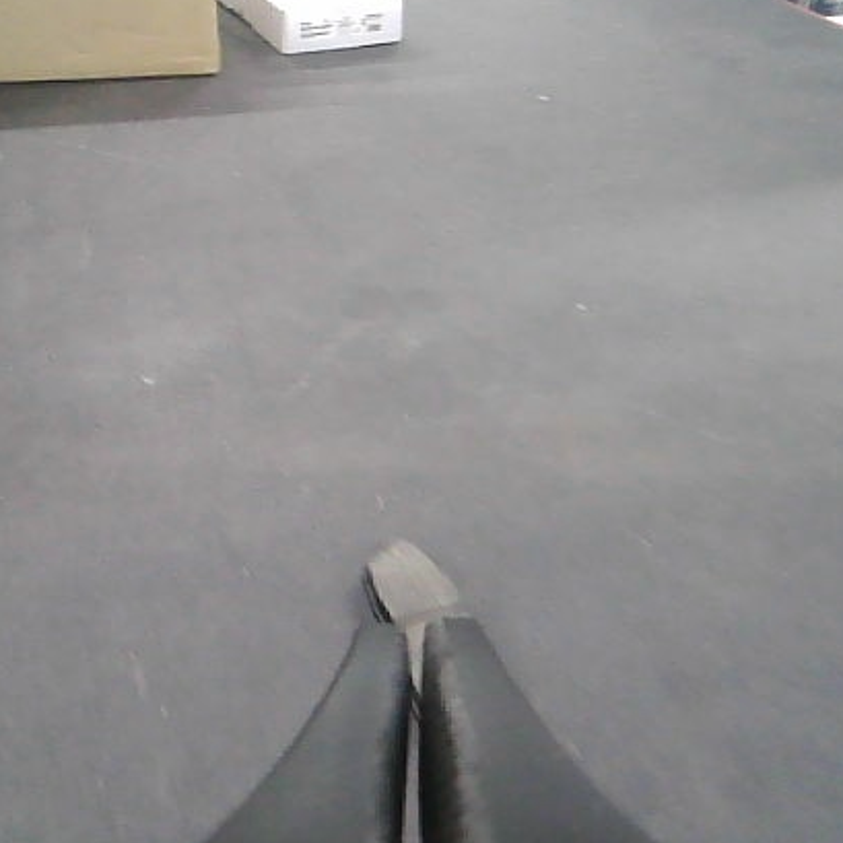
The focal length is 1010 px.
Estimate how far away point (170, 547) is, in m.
0.468
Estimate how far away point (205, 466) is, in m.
0.517
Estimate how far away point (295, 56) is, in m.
1.085
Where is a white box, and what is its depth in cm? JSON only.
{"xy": [301, 17], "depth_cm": 107.5}
